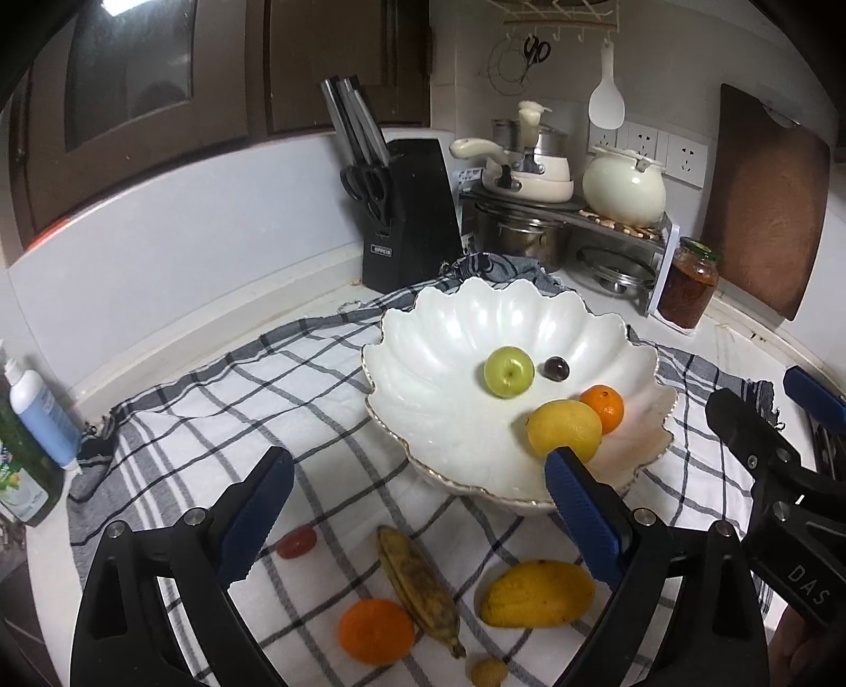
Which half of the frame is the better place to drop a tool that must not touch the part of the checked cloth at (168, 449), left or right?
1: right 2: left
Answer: 1
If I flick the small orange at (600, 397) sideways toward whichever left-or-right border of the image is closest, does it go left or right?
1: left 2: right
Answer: 2
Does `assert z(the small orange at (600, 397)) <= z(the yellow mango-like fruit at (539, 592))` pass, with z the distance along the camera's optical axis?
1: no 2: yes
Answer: 1
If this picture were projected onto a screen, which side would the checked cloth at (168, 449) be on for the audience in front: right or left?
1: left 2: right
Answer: 1
